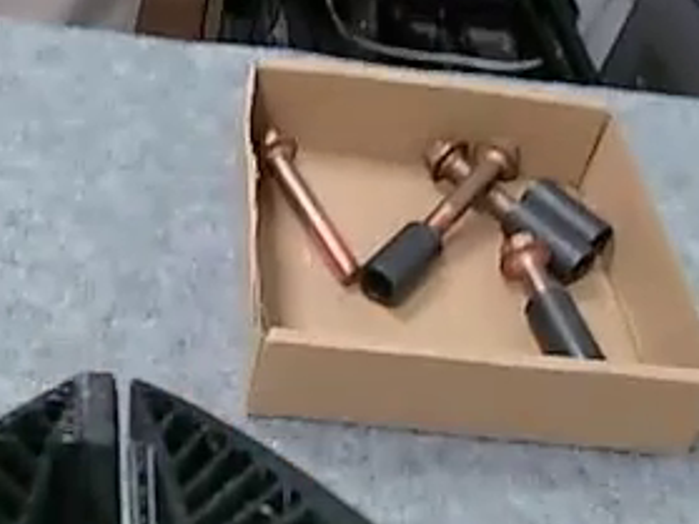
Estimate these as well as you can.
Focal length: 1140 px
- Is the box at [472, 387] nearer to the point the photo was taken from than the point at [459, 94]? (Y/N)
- Y
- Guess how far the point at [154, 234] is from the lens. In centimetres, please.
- Approximately 42.3 centimetres
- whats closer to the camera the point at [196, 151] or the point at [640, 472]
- The point at [640, 472]
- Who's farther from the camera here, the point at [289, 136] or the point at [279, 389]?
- The point at [289, 136]
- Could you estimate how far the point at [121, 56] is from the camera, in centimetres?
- Approximately 50.0 centimetres
